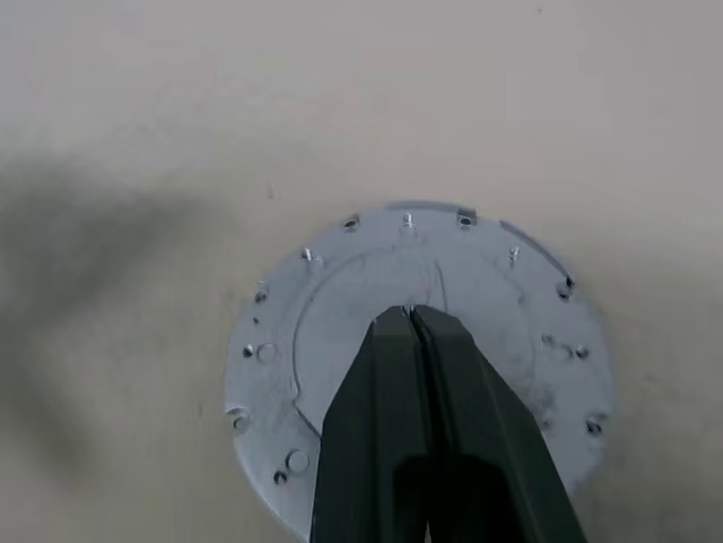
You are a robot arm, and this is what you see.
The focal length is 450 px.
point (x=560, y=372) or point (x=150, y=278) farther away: point (x=150, y=278)
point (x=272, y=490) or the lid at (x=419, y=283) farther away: the lid at (x=419, y=283)
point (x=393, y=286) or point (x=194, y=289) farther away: point (x=194, y=289)
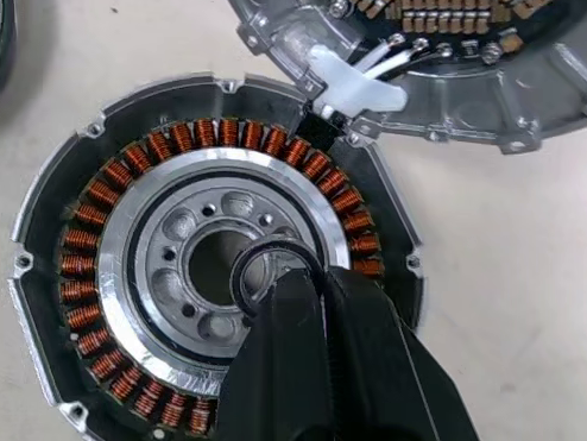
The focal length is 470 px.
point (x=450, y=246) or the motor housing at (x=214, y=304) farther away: point (x=450, y=246)
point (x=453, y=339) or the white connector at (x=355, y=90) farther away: point (x=453, y=339)
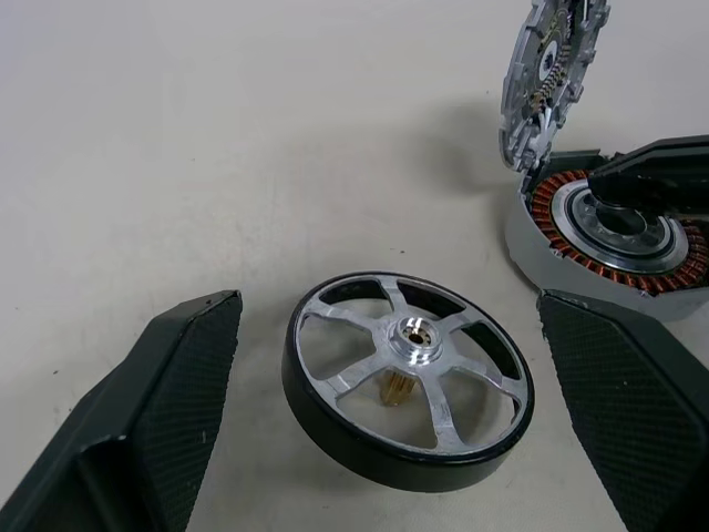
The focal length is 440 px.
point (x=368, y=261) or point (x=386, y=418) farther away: point (x=368, y=261)
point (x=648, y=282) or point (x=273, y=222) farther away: point (x=273, y=222)
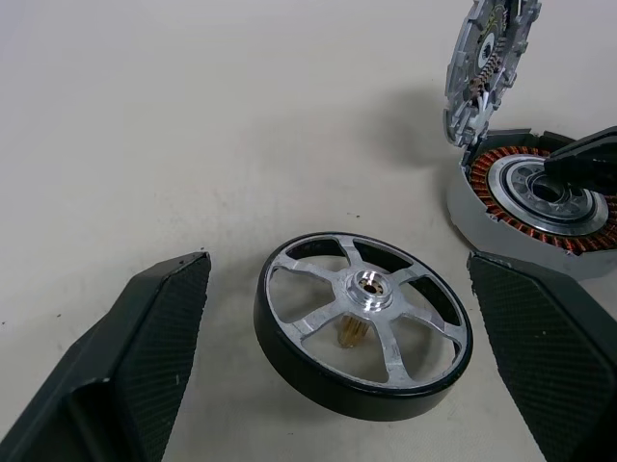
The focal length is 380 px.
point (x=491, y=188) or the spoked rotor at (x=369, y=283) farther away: point (x=491, y=188)
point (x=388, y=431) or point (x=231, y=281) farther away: point (x=231, y=281)
